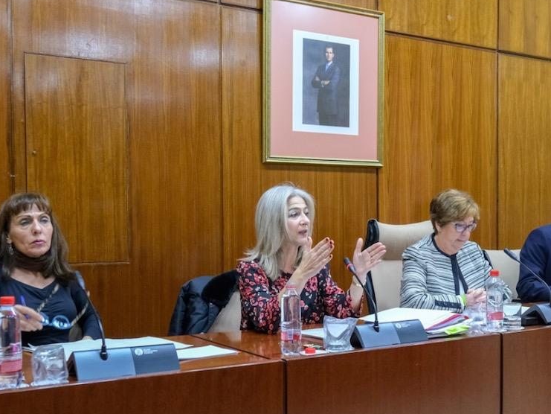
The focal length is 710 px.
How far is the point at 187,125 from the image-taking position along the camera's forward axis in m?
3.33

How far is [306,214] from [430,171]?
1.88 meters

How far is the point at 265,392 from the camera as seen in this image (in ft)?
5.21

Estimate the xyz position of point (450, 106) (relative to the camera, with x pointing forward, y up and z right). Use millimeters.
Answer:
(4204, 602, 1045)

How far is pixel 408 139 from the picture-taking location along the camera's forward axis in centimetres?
405

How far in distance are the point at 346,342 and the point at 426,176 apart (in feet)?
8.19

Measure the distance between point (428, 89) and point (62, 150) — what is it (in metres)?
2.16

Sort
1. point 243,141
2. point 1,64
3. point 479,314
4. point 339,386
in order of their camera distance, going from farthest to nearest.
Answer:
point 243,141 > point 1,64 > point 479,314 > point 339,386

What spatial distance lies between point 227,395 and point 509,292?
172cm

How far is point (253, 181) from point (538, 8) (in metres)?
2.43

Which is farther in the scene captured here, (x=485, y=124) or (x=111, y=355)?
(x=485, y=124)

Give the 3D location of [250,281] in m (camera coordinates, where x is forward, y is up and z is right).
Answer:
(2.31, -0.24, -0.08)

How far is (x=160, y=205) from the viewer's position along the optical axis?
128 inches

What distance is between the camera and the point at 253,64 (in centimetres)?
352

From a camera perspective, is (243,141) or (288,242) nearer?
(288,242)

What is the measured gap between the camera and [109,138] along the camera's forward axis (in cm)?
313

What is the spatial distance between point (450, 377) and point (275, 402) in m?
0.55

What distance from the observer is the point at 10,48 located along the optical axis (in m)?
2.94

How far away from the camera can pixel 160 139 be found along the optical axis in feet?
10.7

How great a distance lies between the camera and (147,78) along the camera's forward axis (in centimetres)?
323

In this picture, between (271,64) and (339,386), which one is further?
(271,64)

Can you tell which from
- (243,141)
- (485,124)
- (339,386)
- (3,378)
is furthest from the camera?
(485,124)

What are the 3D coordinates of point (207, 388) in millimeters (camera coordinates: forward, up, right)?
(1520, -391, -146)
